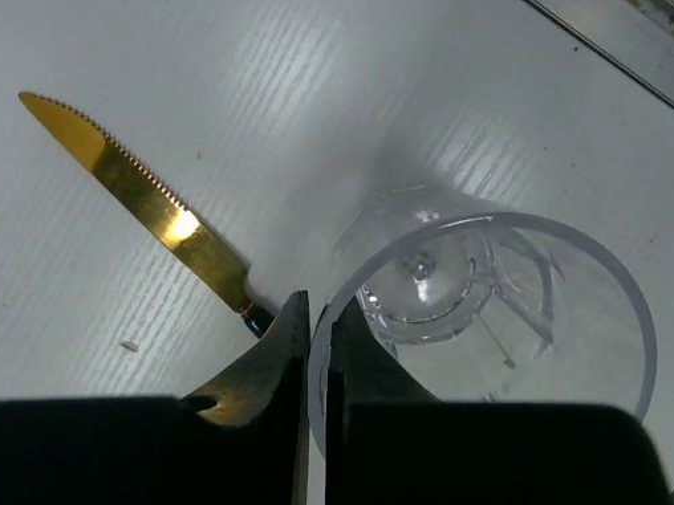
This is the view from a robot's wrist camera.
Q1. What distance separates the point at (194, 161) from the camera? [metres] Number only.
A1. 0.199

Q2. Say how far the point at (649, 109) is from the point at (369, 179). [metres] Number only.
A2. 0.113

Q3. I need the actual distance from the point at (133, 347) to the point at (572, 31), not the on-screen one. [metres] Number only.
A3. 0.214

Q4. Let me know the depth of the point at (126, 228). [metres] Number only.
A4. 0.204

